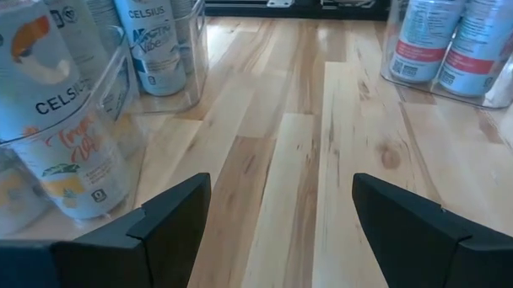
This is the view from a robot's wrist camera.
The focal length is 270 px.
tcp to the soda can at [38, 93] along the approach axis, how far

48 millimeters

The soda can at [38, 93], relative to the gripper: left side or right side?

left

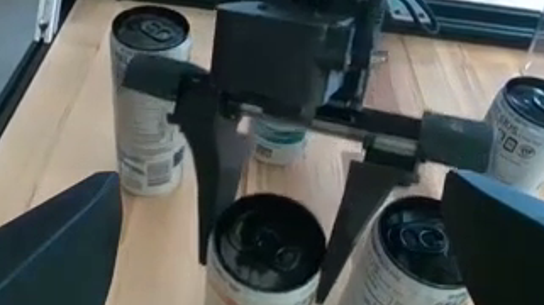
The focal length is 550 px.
tcp to the soda can at [538, 116] along the approach axis, how far

236 millimeters

The soda can at [538, 116], relative to the gripper: left side or right side?

right

